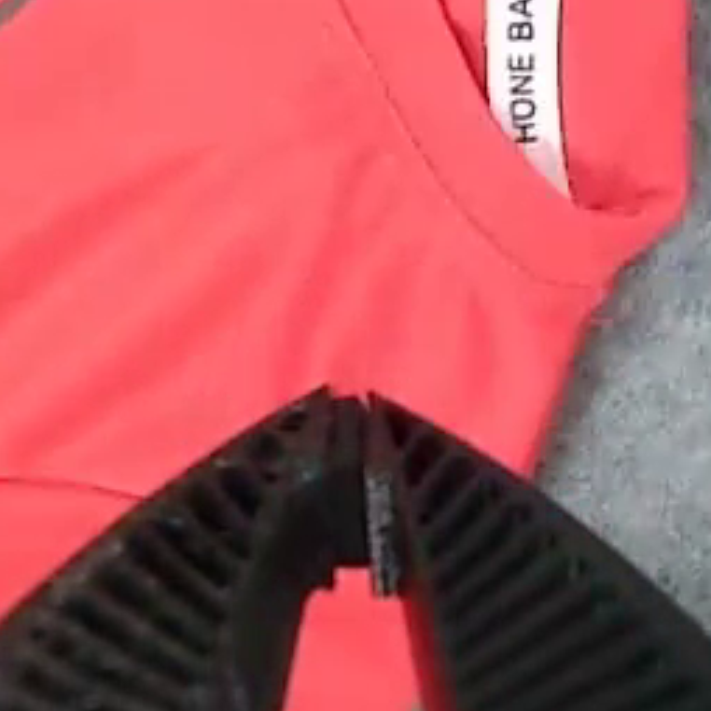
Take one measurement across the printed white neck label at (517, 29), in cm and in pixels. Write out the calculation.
True size ≈ 1.1 cm
Opposite edges: (485, 29), (560, 29)
Apparent size = 560 − 485 = 75 px
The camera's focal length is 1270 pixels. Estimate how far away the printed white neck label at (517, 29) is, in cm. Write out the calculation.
Distance from the camera = focal length × true size ÷ apparent size = 1270 × 1.1 ÷ 75 = 18.6 cm
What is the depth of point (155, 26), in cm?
20.7
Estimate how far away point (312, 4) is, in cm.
20.7
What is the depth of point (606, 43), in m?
0.19
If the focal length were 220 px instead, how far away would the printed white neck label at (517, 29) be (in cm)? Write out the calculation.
Distance from the camera = focal length × true size ÷ apparent size = 220 × 1.1 ÷ 75 = 3.2 cm
